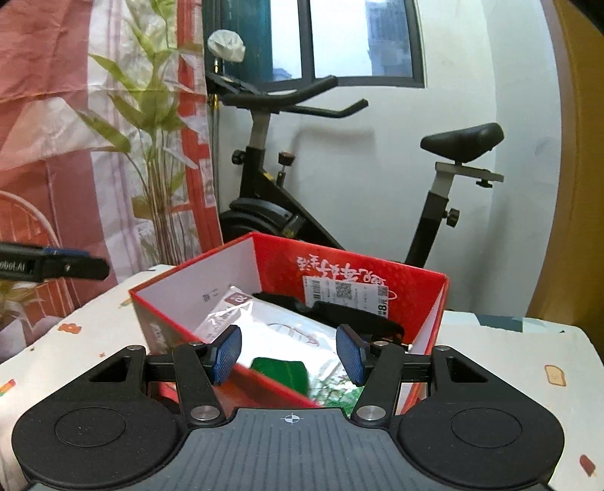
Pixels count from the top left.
**I want the one farther from the camera, the table at (510, 351) or the spot at pixel (373, 388).**
the table at (510, 351)

**the open red cardboard box at (378, 272) vs the spot at pixel (164, 115), which is further away**
the spot at pixel (164, 115)

**What distance is the bench at (491, 359) from the camera at? A rough figure will do.**
approximately 12 inches

